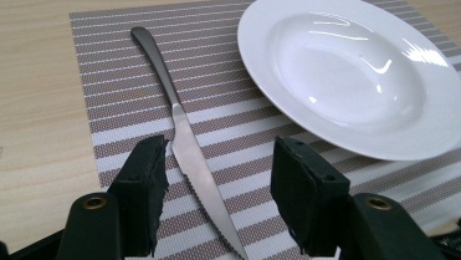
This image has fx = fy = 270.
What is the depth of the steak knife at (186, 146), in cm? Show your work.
Physical size: about 2.1 cm
Endpoints: (171, 153), (197, 142)
Apparent size = sqrt((197 - 171)^2 + (153 - 142)^2) = 28 px
Depth = focal length * physical size / apparent size = 270 * 2.1 / 28 = 20.2 cm
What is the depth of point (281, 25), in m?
0.269
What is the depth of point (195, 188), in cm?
19.0
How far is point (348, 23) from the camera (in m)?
0.289
